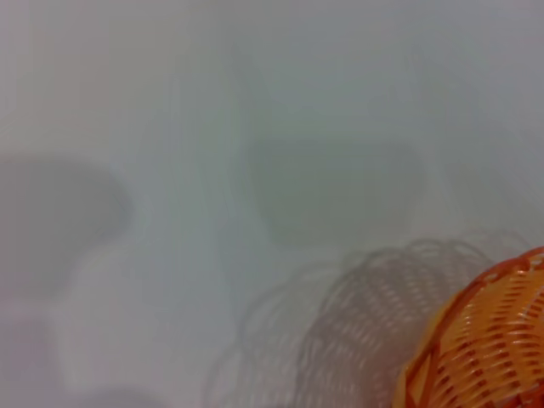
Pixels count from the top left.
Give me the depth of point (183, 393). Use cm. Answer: From the lens, point (183, 393) is about 18.5 cm away.
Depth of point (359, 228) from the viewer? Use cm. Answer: Point (359, 228) lies at roughly 24.9 cm from the camera.
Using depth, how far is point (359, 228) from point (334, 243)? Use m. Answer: Point (359, 228) and point (334, 243) sit about 0.018 m from each other.
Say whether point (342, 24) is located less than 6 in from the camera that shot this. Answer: No.
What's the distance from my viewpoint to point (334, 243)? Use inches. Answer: Seen from the camera, point (334, 243) lies at a depth of 9.4 in.
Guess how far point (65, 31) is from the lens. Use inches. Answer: Measured from the camera, point (65, 31) is 8.0 in away.
